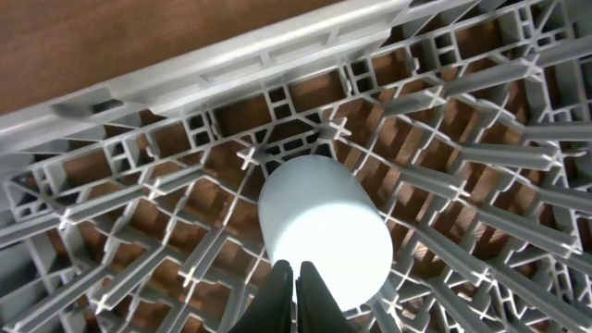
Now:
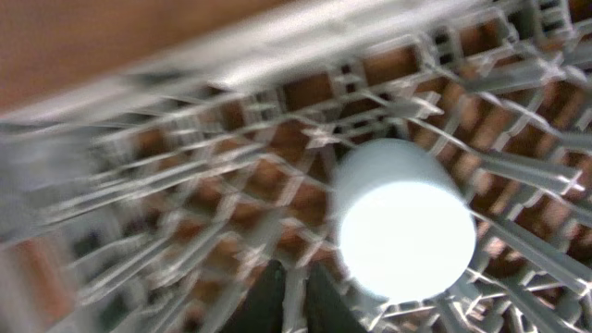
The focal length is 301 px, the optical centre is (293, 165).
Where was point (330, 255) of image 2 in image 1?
hidden
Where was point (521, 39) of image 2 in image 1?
[426, 71]
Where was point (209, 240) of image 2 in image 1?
[147, 264]
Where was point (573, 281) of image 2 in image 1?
[473, 276]
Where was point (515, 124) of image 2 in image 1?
[428, 141]
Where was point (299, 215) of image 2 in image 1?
[238, 235]
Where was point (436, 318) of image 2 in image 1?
[373, 321]
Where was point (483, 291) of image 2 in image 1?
[412, 292]
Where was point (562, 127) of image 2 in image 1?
[464, 143]
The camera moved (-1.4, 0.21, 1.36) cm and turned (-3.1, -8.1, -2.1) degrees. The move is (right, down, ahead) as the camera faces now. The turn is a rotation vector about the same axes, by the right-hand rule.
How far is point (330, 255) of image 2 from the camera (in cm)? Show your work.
Same point in image 1: hidden, so can't triangulate
Depth: about 25.2 cm
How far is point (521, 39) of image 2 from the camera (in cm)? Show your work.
Same point in image 1: (426, 71)
Lens distortion: small
Corrected for the turn = (426, 71) rotated by (3.1, 8.1, 2.1) degrees = (488, 51)
Parallax in x = 488 - 521 = -33 px
Pixels from centre = 488 - 293 = 195 px
Depth = (focal length * move right - pixels from centre * move ahead) / parallax = (301 * (-1.4) - 195 * 1.36) / (-33) = (-421.4 - 265.2) / (-33) = -686.6 / (-33) = 20.8 cm
